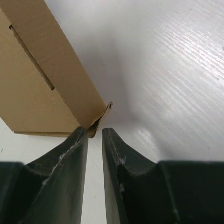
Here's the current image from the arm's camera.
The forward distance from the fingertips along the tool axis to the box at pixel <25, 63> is 3.5 cm.
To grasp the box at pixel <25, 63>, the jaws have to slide left.
